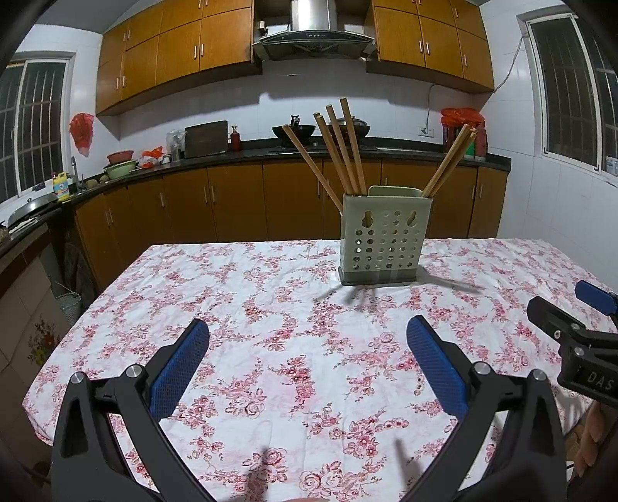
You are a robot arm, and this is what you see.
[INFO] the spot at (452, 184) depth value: 144 centimeters
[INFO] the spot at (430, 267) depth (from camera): 41 centimeters
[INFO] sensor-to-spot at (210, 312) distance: 31 centimeters
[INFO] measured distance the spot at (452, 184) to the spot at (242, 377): 175 centimeters
